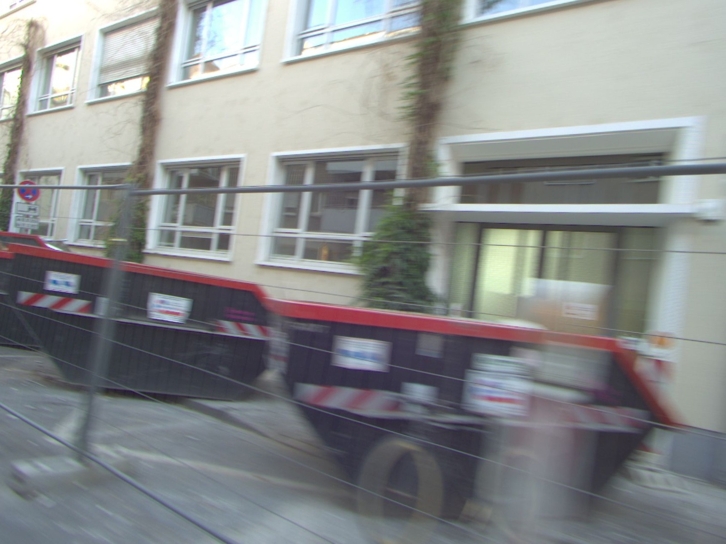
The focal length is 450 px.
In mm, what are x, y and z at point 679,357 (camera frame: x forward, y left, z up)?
(5289, -3684, -968)

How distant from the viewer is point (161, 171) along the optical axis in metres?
10.7

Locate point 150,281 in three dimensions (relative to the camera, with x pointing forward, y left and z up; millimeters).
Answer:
(5264, 2527, -106)

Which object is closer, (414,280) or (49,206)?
(414,280)

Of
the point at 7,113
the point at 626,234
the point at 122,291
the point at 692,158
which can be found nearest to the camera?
the point at 692,158

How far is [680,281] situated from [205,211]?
11217 millimetres

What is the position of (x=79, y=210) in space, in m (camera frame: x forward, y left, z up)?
(12.59, 8.08, 1.67)

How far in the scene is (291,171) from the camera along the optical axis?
10045mm

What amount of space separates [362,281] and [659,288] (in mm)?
4179

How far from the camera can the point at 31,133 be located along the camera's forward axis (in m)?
14.2

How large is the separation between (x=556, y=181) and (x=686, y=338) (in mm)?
4915

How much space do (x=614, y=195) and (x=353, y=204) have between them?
11.1 metres

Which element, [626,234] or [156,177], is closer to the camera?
[626,234]

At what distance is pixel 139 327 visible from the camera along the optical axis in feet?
17.2

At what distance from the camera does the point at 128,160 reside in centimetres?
1137

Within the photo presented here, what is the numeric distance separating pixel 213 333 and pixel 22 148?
13.7m

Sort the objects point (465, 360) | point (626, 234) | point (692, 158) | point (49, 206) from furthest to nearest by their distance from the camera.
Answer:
point (49, 206) > point (626, 234) > point (465, 360) > point (692, 158)

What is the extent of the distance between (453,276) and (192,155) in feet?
21.3

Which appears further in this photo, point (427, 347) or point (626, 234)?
point (626, 234)

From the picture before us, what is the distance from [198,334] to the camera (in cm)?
538

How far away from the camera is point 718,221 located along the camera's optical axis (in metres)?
5.13

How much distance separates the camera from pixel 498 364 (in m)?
3.45

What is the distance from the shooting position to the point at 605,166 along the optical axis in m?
1.31
